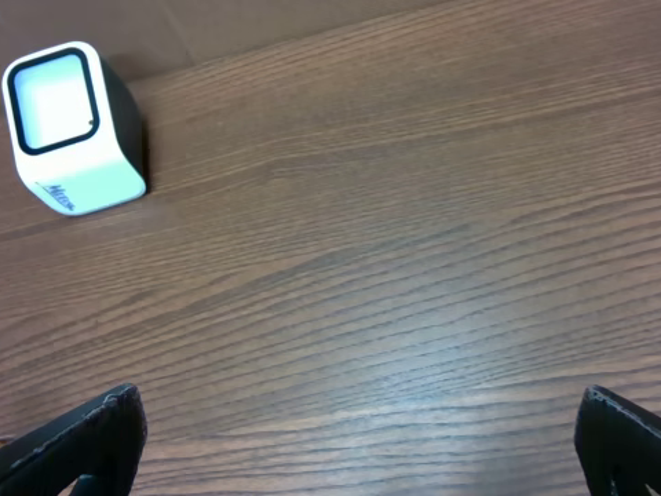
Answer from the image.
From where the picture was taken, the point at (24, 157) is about 386 mm away.
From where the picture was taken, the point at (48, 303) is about 397 mm away.
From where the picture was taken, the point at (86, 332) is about 376 mm away.
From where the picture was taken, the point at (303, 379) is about 319 mm away.
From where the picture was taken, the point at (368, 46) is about 448 mm away.
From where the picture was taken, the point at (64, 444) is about 74 mm away.
